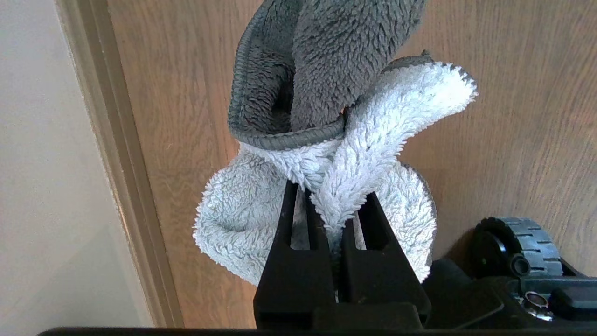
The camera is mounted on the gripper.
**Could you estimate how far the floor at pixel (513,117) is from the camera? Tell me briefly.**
The depth is 46.0 cm.

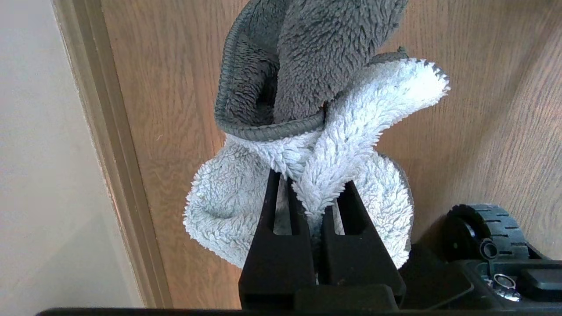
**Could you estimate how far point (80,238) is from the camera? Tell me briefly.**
The depth is 40.6 cm.

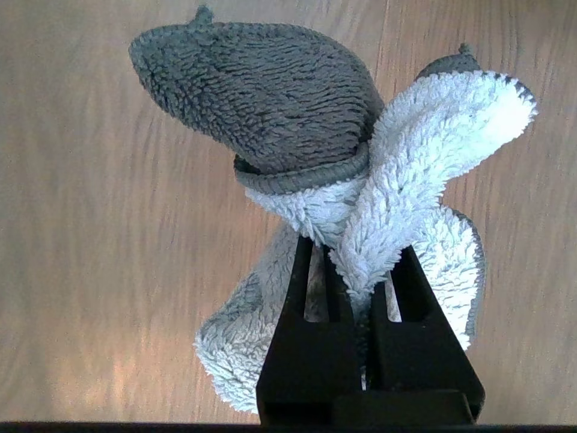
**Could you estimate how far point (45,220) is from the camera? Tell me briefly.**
The depth is 29.4 cm.

